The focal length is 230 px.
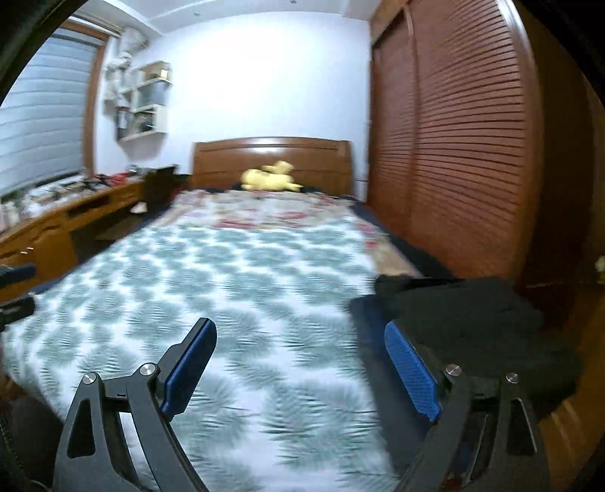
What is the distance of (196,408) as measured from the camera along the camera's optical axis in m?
0.273

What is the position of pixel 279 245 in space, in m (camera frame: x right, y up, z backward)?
(-0.100, 0.049, -0.916)

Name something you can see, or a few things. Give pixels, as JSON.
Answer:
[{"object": "wooden table", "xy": [56, 223]}]

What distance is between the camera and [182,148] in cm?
188.0

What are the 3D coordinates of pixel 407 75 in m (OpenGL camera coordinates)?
(0.569, 1.011, -0.920)

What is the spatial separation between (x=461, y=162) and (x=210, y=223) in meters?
1.191

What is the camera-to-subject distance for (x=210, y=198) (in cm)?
164.3

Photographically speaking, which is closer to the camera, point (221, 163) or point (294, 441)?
point (294, 441)

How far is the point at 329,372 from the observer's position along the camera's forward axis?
0.368 meters

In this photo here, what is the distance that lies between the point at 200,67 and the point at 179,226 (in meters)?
1.760

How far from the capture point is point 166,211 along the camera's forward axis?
1.411m

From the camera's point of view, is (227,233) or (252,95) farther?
(252,95)

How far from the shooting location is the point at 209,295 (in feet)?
1.867

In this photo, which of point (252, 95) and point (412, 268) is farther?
point (252, 95)

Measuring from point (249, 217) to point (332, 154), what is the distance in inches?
44.72

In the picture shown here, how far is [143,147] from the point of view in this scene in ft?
5.886

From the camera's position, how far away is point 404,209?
1147 millimetres

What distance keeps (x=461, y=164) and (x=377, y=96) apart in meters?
1.159
